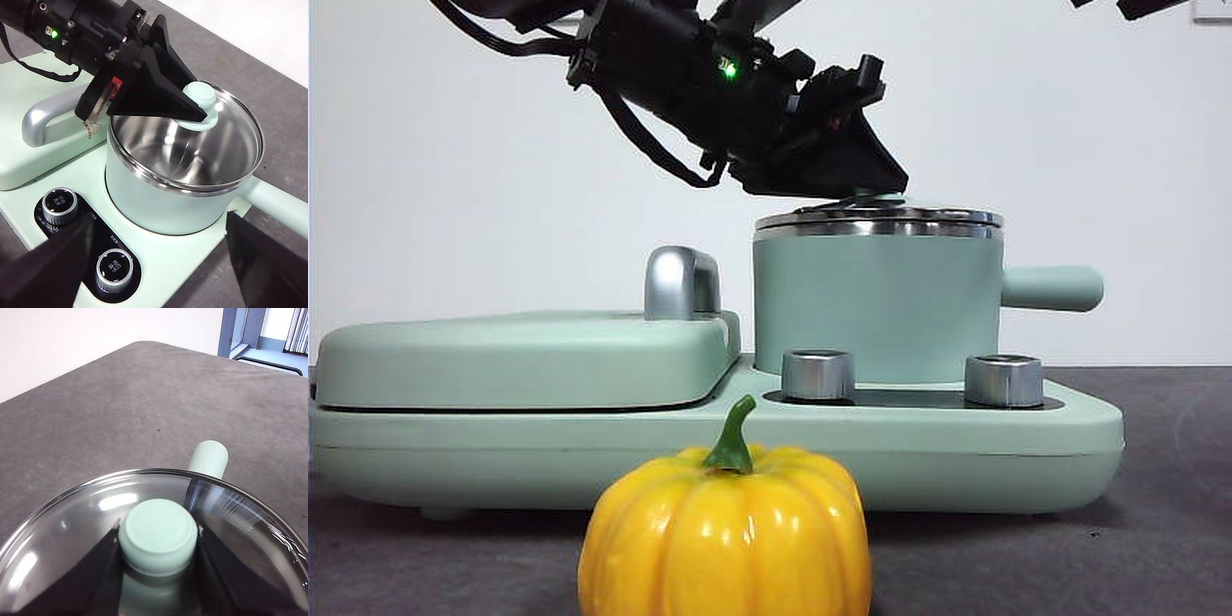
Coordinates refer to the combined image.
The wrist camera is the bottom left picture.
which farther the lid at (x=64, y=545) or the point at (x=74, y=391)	the point at (x=74, y=391)
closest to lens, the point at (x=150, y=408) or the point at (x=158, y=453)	the point at (x=158, y=453)
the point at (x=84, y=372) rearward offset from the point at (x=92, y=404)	11.0 cm
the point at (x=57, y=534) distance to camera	15.4 cm
